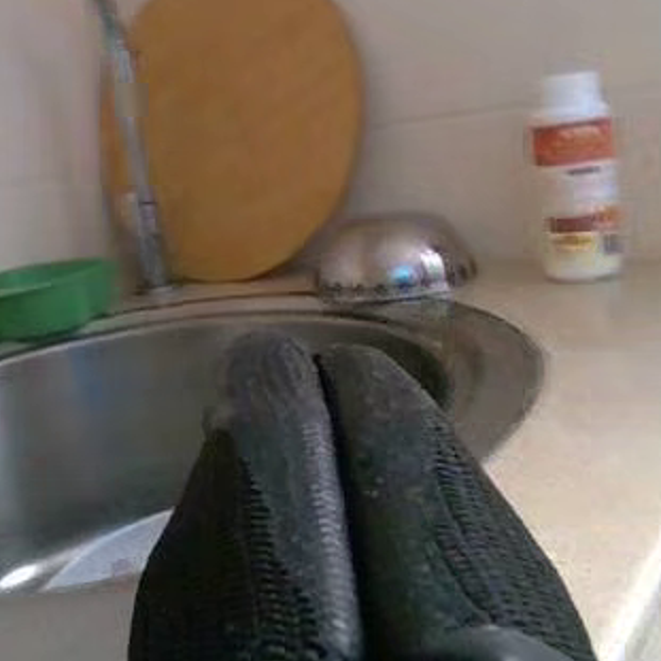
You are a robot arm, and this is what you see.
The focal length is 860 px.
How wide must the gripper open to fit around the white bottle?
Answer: That'd be about 1.9 inches.
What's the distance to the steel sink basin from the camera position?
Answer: It's about 23.4 inches away.
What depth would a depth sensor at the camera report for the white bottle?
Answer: Approximately 21.2 inches.
